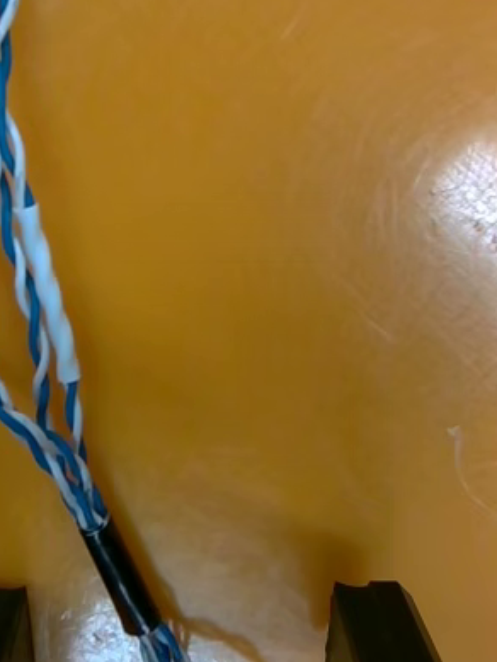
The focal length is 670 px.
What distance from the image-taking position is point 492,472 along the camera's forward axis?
10.6cm

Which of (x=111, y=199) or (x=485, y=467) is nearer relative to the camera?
(x=111, y=199)

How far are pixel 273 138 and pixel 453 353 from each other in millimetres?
40

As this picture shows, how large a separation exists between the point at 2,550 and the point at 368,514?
0.05 metres

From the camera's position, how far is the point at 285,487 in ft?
0.33

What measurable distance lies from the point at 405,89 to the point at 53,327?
5.2cm

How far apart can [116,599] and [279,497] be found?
0.091ft

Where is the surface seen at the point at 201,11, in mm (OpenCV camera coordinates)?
(-5, -37, 75)

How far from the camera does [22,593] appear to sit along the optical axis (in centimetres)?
9.9

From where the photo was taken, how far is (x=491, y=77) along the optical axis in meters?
0.08

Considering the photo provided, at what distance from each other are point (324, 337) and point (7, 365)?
4.3cm

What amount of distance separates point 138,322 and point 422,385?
4.1 centimetres

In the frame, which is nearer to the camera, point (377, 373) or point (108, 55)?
point (108, 55)

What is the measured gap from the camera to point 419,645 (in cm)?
9.2

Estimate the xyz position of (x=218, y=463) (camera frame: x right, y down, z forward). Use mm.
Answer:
(-4, 19, 97)

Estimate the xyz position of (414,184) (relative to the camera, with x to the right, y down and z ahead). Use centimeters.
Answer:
(2.1, -1.9, 8.7)

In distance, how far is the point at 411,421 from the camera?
10.0cm

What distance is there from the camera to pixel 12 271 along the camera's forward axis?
0.08m

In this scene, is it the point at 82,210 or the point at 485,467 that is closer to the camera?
the point at 82,210

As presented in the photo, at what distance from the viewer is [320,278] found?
0.09 meters

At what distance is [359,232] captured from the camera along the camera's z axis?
0.09 meters
